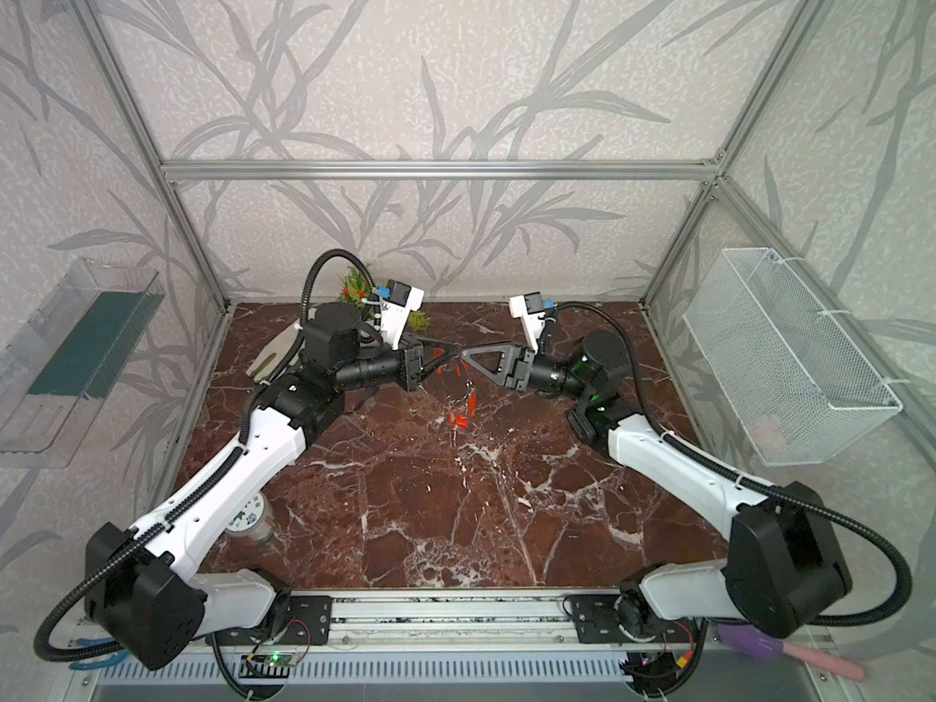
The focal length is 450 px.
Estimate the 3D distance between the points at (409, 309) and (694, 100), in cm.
75.7
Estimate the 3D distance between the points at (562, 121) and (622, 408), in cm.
61.6
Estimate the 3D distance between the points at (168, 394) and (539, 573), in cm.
87.6
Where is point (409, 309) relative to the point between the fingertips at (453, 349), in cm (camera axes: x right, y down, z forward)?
-6.5, -5.7, -5.9
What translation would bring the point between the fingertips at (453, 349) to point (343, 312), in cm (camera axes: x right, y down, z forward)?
-14.7, -4.9, -11.8
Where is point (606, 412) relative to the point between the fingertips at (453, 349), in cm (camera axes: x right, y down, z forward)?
21.0, 8.7, -5.0
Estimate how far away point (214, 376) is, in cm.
108.7
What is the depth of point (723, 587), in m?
0.476
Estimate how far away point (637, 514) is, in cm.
86.9
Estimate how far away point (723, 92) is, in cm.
87.4
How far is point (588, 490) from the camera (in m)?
0.903
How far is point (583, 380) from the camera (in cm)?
63.0
